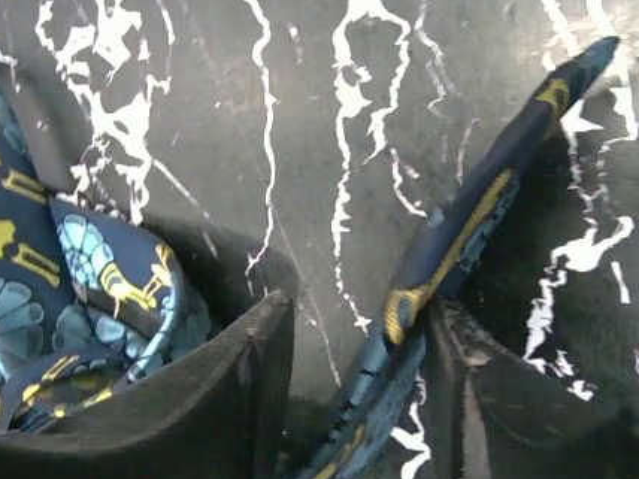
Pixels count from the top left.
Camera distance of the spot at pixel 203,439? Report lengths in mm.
80 millimeters
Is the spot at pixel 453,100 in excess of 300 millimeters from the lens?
no
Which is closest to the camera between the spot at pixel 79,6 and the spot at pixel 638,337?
the spot at pixel 638,337
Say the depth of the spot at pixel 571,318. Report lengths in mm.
171 millimeters
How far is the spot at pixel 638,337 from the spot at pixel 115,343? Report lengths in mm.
181 millimeters
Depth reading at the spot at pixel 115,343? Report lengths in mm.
249 millimeters
